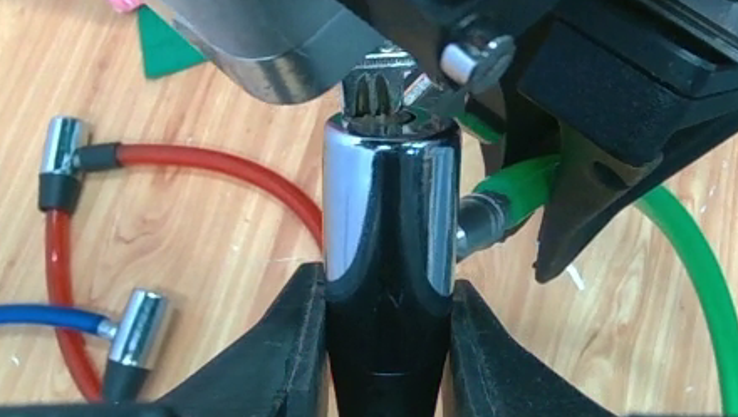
[INFO] depth of the spot at pixel (239, 349) (centimeters): 10.1
[INFO] larger camera distance the spot at pixel (327, 312) or the spot at pixel (569, 169): spot at pixel (569, 169)
[INFO] the spot at pixel (294, 290) minus the spot at pixel (240, 384) depth (centimeters): 4.3
[INFO] further back: the spot at pixel (348, 396) or the spot at pixel (487, 198): spot at pixel (487, 198)
[INFO] Distance (the spot at pixel (239, 349), the spot at pixel (569, 169)) (centimeters): 8.0
[INFO] point-to-point distance the spot at pixel (294, 290)–the spot at pixel (487, 198) (centimeters): 4.4
